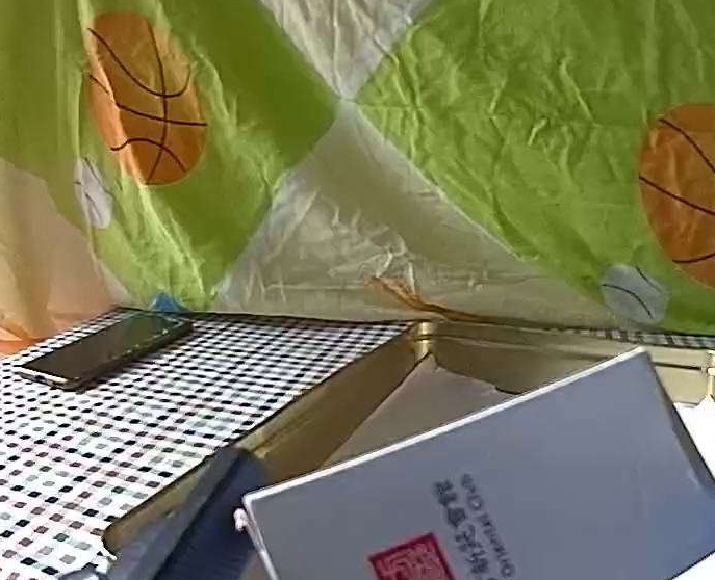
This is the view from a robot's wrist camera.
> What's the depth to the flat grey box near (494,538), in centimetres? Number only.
9.1
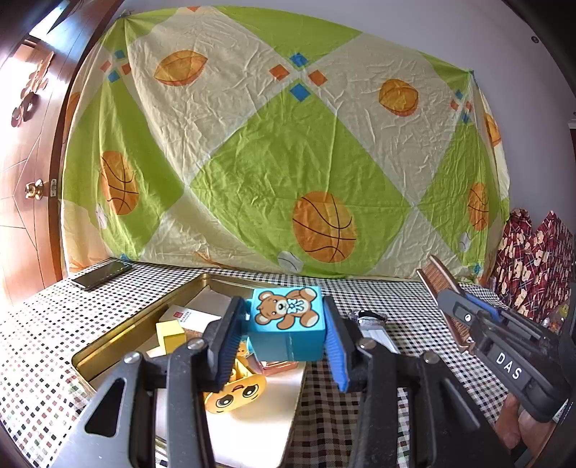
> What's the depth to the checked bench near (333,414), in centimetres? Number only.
16.4
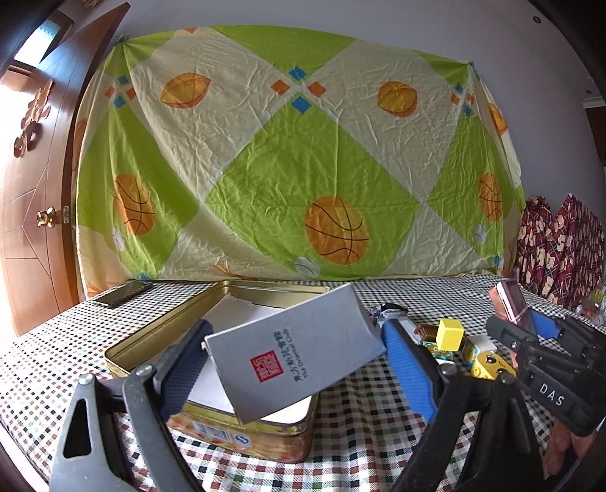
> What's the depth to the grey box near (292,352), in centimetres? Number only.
9.2
